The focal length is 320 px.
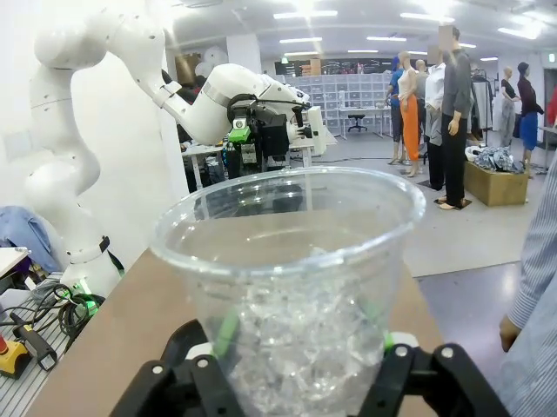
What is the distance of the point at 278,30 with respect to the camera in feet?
16.530

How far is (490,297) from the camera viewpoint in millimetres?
1644

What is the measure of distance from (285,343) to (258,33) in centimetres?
602.5

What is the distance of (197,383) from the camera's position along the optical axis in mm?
88

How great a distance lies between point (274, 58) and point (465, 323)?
206.97 inches

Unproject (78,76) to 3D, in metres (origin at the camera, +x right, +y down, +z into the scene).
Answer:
(-1.170, -0.861, 1.529)

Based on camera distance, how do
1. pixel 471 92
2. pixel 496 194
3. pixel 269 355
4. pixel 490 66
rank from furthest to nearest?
pixel 490 66 > pixel 496 194 > pixel 471 92 > pixel 269 355

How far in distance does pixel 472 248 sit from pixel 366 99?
161.10 inches

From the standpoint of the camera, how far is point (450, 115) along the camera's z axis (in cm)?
265.8

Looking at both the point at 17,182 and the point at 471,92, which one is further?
the point at 471,92

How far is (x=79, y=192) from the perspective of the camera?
692 millimetres

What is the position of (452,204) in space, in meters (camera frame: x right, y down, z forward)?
(1.907, -0.147, 2.994)

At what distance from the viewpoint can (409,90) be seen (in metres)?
3.787

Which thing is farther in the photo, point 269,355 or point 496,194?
point 496,194

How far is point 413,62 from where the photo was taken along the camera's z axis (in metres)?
4.104

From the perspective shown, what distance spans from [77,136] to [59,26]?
284 millimetres

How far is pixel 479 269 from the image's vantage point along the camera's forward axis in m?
1.931

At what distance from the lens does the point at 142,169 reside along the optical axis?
1.790 m

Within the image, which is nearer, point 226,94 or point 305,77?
point 226,94

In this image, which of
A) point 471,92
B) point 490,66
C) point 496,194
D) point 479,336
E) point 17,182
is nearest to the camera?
point 479,336

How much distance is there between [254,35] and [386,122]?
9.726 feet

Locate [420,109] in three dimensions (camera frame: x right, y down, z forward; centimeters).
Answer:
(204.3, -150.1, 388.9)

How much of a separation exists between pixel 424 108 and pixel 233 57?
137.24 inches
